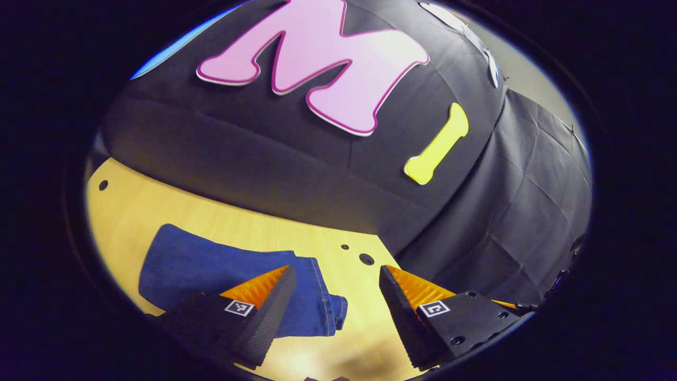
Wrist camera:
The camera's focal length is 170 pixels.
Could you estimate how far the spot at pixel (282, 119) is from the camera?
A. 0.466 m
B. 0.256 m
B. 0.256 m
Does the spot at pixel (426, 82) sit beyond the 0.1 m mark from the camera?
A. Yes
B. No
A. Yes
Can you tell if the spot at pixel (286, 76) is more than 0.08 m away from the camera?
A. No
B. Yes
B. Yes
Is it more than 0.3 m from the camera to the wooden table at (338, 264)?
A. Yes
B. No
A. Yes
